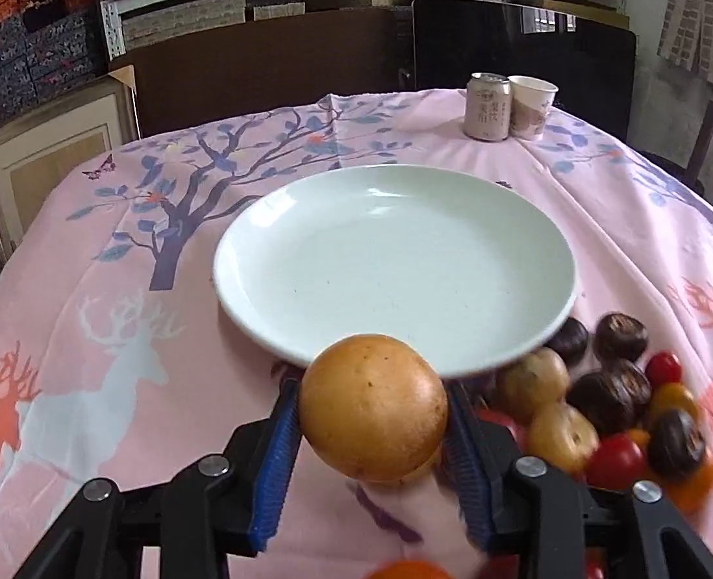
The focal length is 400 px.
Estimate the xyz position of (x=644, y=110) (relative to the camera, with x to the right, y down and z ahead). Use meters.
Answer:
(1.197, -0.757, 1.228)

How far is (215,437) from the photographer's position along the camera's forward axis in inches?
8.15

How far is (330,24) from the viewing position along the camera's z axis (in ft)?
3.306

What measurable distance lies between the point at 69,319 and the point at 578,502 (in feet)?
1.153

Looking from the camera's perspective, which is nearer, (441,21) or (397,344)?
(397,344)

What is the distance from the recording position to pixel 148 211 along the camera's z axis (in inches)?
15.93

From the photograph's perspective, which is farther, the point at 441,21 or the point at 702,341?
the point at 441,21

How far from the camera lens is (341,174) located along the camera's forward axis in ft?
1.207

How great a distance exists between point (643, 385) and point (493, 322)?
10.7cm

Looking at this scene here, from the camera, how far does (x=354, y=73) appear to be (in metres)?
1.111

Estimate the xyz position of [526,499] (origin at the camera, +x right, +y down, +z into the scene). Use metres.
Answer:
(0.034, 0.043, 0.068)

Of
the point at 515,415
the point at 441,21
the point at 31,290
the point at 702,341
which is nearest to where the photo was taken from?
the point at 515,415

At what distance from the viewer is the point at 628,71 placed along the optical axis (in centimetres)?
114.5

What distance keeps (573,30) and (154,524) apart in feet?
5.226

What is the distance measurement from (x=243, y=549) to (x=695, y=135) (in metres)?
1.764

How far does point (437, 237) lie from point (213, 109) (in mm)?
1024

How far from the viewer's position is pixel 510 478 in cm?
7.3

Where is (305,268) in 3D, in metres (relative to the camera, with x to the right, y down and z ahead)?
(-0.038, -0.016, 0.300)

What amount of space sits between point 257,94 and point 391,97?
61.6 centimetres

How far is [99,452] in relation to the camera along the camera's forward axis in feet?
0.627

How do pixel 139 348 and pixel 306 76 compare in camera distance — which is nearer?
pixel 139 348

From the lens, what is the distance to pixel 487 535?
6.3 cm

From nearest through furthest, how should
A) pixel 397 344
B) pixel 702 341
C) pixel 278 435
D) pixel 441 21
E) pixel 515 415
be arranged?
pixel 278 435, pixel 397 344, pixel 515 415, pixel 702 341, pixel 441 21
